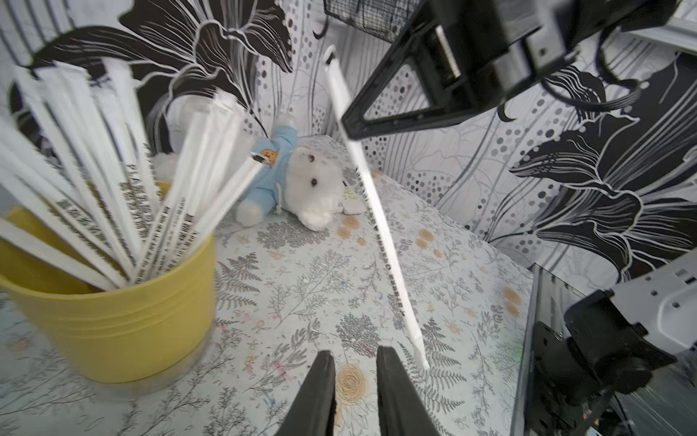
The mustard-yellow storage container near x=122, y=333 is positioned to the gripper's left.
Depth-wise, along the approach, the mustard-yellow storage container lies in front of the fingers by 49 mm.
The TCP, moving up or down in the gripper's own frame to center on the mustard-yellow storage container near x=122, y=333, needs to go 47 mm down.
